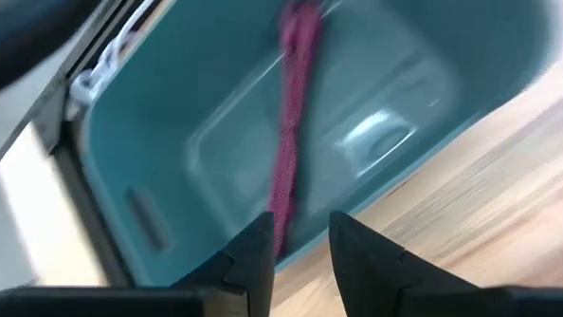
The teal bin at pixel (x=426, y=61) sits 14 cm from the gripper's fingertips.
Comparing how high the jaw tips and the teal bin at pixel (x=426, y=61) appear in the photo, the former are lower.
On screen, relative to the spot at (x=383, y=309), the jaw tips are higher.
